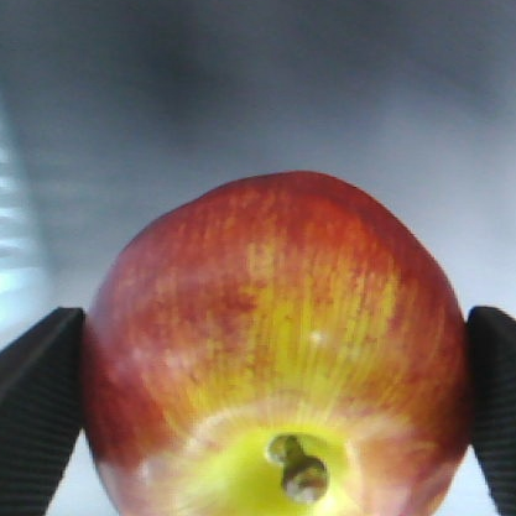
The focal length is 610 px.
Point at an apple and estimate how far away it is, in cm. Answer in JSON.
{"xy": [275, 370], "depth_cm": 9.3}
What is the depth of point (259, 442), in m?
0.098
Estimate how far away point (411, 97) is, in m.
0.209
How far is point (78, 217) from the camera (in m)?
0.237
